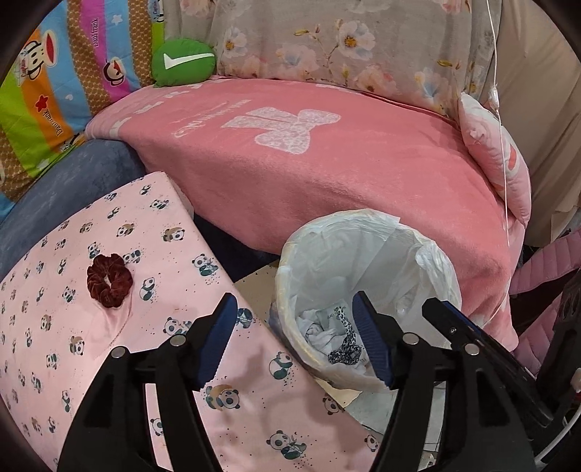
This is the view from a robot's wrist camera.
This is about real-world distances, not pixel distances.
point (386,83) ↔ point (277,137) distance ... 0.621m
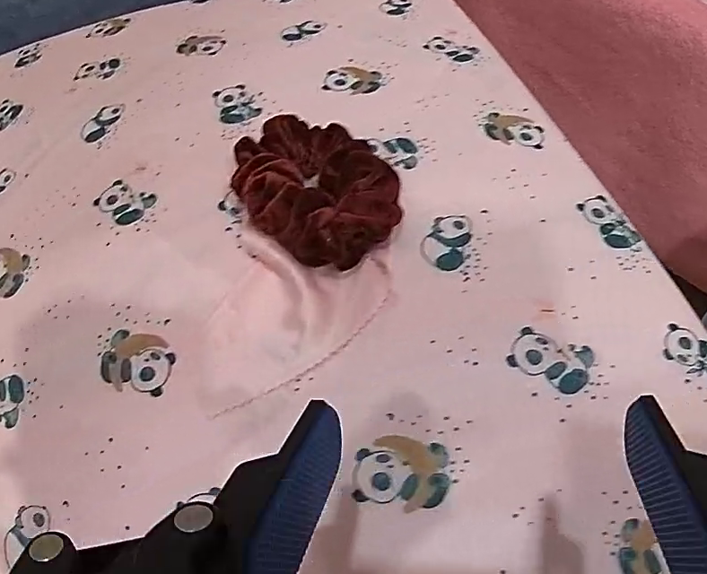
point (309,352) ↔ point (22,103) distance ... 0.275m
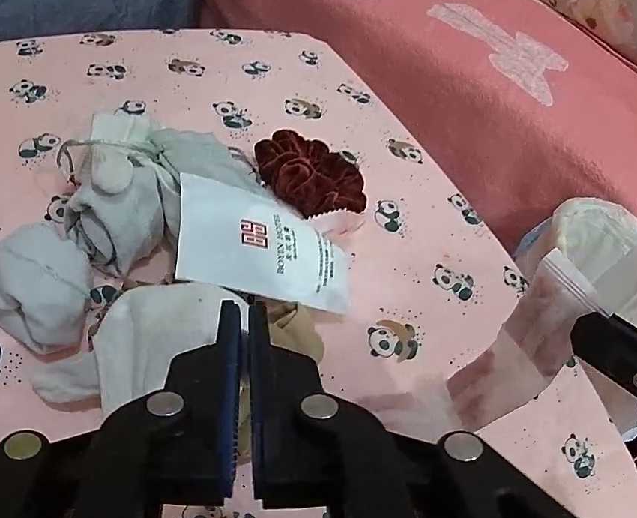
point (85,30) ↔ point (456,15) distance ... 0.544m
